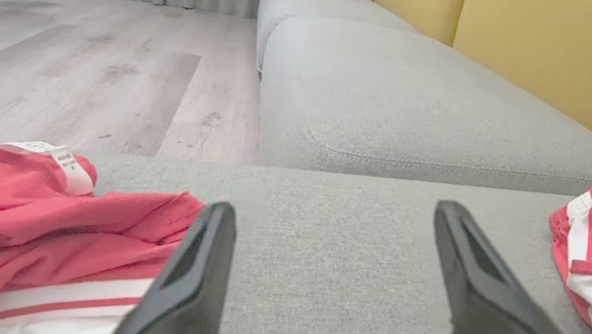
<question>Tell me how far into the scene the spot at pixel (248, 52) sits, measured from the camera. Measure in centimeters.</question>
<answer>254.5 cm.</answer>
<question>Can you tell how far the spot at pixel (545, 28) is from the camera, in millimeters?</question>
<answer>1126 mm.</answer>
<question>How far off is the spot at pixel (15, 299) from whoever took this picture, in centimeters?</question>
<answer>23.7 cm.</answer>
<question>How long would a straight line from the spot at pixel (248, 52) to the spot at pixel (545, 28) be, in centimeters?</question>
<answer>165.1 cm.</answer>
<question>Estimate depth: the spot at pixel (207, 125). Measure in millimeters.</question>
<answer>1563 mm.</answer>
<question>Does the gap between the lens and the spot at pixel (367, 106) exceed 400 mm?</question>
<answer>Yes.</answer>
